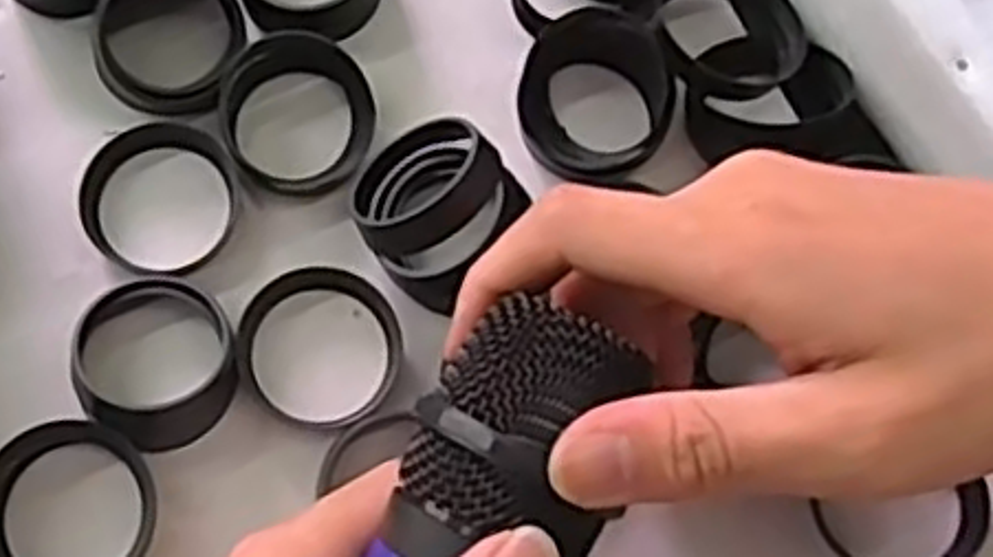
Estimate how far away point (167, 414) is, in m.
0.322
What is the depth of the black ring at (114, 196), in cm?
34.7
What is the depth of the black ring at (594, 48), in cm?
35.4
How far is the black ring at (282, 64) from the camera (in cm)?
35.4
